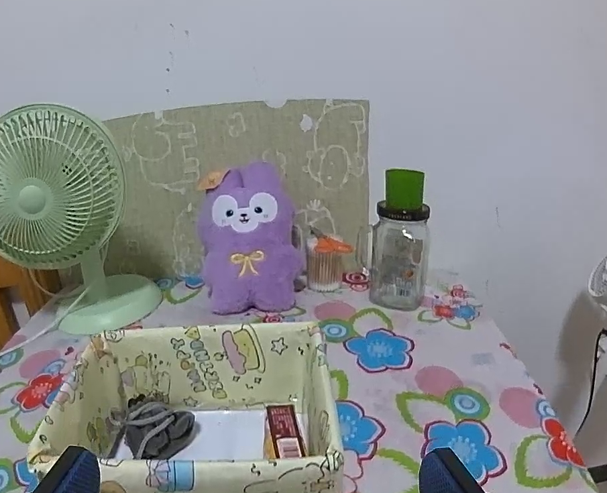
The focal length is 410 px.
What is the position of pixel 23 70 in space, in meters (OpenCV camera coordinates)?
(-0.462, -0.340, 0.556)

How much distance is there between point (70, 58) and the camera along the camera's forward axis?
0.560 metres

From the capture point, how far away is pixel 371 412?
36.7cm

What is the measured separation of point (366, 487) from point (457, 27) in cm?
64.9

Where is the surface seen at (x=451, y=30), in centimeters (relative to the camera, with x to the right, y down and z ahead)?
(23.9, -35.6, 57.1)

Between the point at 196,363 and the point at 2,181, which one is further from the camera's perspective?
the point at 2,181

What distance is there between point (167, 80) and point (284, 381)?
0.492 m

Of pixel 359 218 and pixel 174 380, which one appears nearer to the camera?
pixel 174 380

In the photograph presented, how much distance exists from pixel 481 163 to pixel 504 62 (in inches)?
7.28

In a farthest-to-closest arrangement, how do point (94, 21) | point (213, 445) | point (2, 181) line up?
point (94, 21) → point (2, 181) → point (213, 445)

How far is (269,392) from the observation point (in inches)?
13.67

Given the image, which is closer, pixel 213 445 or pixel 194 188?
pixel 213 445

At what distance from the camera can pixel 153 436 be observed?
28.4 cm

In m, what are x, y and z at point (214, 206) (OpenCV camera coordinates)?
(-0.124, -0.058, 0.578)

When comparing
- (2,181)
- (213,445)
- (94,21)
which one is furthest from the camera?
(94,21)

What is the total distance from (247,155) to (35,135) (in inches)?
12.60

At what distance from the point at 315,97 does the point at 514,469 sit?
0.547 meters

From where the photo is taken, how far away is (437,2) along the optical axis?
1.822 ft

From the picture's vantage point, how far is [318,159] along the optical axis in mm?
638

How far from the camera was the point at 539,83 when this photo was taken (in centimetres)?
59.3

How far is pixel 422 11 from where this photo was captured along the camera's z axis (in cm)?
56.2

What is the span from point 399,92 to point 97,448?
0.610 m

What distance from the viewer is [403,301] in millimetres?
552
